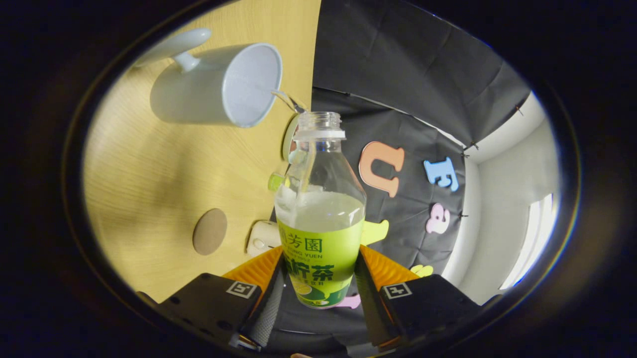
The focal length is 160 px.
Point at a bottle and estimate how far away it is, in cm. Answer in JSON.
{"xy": [319, 198], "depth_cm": 9.2}
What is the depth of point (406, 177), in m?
0.828
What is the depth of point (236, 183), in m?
0.340
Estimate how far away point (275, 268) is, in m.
0.099
